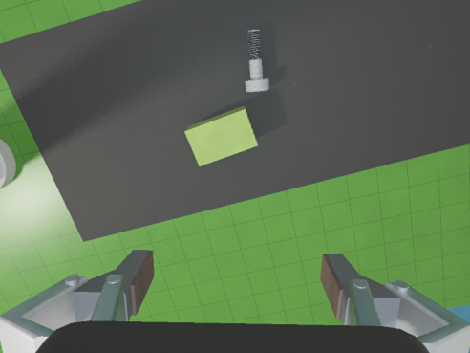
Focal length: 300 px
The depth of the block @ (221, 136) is 38.3 cm.
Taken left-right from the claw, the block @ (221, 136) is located 2.4 cm left.
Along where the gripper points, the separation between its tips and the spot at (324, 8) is 29.7 cm.
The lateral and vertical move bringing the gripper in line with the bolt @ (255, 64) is 1.9 cm right and 10.3 cm up.
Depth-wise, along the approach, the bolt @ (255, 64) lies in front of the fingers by 27.6 cm.
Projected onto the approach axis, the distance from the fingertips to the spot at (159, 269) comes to 31.2 cm.
